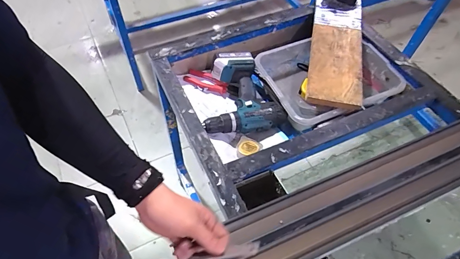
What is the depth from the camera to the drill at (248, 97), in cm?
79.9
